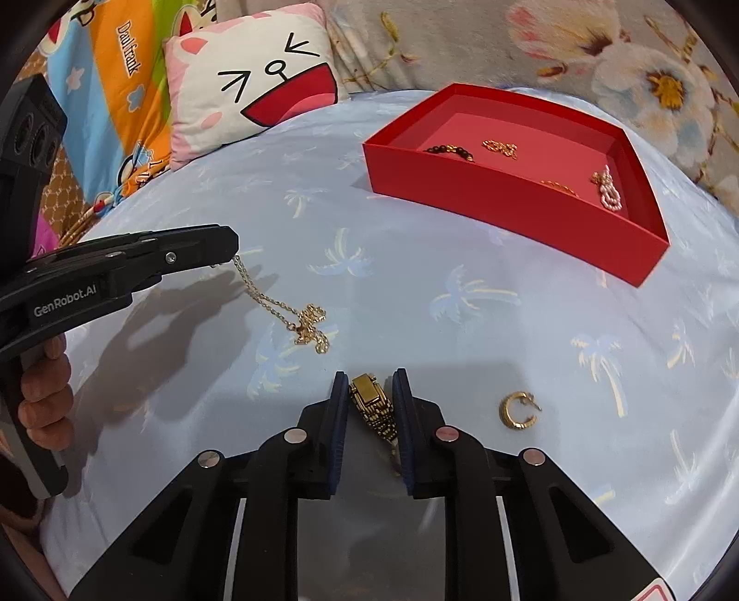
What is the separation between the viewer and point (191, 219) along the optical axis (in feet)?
0.834

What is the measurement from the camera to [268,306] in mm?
167

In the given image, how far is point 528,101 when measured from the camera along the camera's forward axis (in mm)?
255

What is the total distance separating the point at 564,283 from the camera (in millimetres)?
156

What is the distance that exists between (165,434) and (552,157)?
420 millimetres

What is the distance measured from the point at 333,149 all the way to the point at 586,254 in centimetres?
30.3

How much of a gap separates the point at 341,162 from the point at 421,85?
0.325 meters

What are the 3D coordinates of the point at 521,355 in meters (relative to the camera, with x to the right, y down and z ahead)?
(0.077, 0.023, 0.131)

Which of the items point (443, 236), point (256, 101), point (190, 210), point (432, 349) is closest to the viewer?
point (432, 349)

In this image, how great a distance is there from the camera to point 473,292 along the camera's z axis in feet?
0.520

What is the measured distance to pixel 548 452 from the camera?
9.9 centimetres

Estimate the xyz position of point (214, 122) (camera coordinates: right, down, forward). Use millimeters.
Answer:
(-279, -333, 368)

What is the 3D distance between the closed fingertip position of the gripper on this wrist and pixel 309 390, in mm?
31

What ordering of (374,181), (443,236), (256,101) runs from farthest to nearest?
(256,101)
(374,181)
(443,236)

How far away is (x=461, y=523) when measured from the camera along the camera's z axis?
0.046 m

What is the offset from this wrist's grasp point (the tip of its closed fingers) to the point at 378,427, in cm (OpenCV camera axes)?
(0.2, 1.2, -1.7)

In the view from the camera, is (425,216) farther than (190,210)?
No

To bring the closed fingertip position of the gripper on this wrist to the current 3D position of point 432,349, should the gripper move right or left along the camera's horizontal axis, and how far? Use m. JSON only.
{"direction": "right", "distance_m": 0.029}

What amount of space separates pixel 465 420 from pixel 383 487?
0.046m

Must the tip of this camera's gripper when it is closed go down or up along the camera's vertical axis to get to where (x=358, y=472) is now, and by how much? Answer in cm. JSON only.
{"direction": "down", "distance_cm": 3.1}

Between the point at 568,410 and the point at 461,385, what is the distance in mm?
58

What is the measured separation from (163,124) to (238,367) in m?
0.633

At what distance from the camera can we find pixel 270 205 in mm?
242

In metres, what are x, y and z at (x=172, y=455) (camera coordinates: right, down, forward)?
(-0.106, 0.077, 0.111)

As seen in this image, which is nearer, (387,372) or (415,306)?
(387,372)

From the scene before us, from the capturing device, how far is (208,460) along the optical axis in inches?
2.46

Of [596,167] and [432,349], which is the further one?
[596,167]
